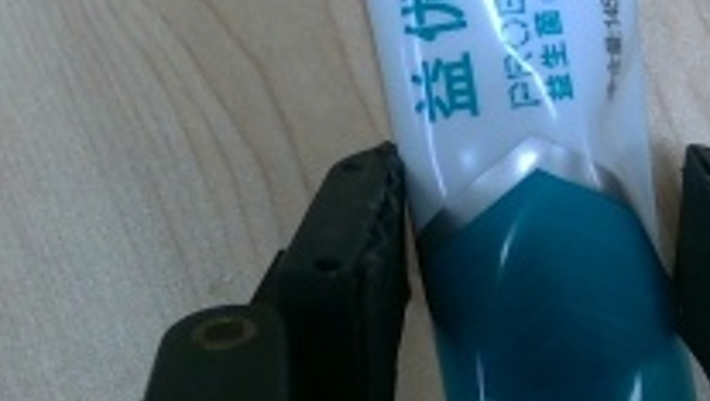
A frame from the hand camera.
Question: please estimate depth for the spot at pixel (444, 186)
Answer: 8.1 cm.

Question: please estimate depth for the spot at pixel (512, 382)
Answer: 7.8 cm.

Question: please estimate depth for the spot at pixel (73, 190)
Answer: 12.1 cm.

Question: please estimate depth for the spot at pixel (118, 5)
Answer: 11.8 cm.

Question: please estimate depth for the spot at pixel (94, 53)
Answer: 11.9 cm.

Question: please estimate depth for the spot at pixel (145, 18)
Answer: 11.7 cm.

Question: How far is it from the spot at pixel (94, 53) over to the spot at pixel (118, 5)?
Answer: 0.8 cm.

Question: The spot at pixel (341, 193) is how far from the camera?
Answer: 8.3 cm.

